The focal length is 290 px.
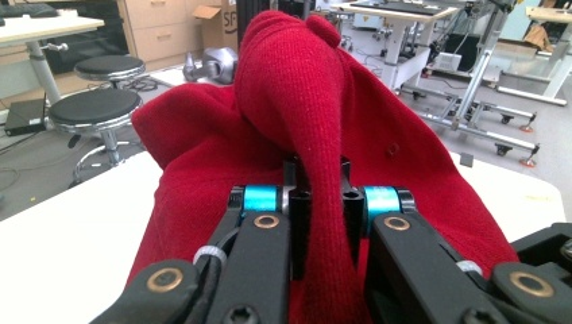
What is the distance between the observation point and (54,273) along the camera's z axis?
1.004ft

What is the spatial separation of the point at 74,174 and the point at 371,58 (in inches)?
128.99

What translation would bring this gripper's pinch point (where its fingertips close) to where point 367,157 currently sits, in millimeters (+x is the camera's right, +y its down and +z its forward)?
(35, -10, 48)

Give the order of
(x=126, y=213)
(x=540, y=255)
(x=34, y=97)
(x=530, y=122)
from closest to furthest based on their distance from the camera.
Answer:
(x=540, y=255)
(x=126, y=213)
(x=34, y=97)
(x=530, y=122)

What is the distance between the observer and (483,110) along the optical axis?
7.383ft

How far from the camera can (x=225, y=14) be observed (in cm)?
274.3

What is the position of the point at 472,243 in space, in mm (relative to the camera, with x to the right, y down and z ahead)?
(78, 34, 121)

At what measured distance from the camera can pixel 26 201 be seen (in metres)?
1.291

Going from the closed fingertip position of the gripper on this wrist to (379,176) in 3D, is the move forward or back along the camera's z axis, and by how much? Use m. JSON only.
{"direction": "forward", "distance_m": 0.046}

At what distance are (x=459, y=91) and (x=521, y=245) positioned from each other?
297.6 centimetres

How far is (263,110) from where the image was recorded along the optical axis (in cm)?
11.0

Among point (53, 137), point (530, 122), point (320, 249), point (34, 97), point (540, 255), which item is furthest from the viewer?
point (530, 122)

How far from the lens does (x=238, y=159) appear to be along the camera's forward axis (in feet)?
0.452

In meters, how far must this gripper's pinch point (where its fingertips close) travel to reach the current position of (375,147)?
0.064

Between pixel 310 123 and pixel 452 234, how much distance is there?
87 mm

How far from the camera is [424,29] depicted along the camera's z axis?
7.675ft

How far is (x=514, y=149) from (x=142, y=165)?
231.3 centimetres

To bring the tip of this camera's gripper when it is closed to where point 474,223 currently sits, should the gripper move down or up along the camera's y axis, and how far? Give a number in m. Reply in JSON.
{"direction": "down", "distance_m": 0.020}

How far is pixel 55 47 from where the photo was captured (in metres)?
1.544

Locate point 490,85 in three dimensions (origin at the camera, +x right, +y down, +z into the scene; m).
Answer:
(2.039, -0.764, 2.902)

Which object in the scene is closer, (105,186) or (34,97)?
(105,186)

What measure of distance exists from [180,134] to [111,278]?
9.96 inches

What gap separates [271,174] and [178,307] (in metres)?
0.086

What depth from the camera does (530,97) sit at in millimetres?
2718

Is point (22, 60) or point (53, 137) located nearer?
point (22, 60)

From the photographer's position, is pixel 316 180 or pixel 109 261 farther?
pixel 109 261

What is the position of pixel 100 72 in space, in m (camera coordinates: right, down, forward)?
(-0.909, -0.440, 1.423)
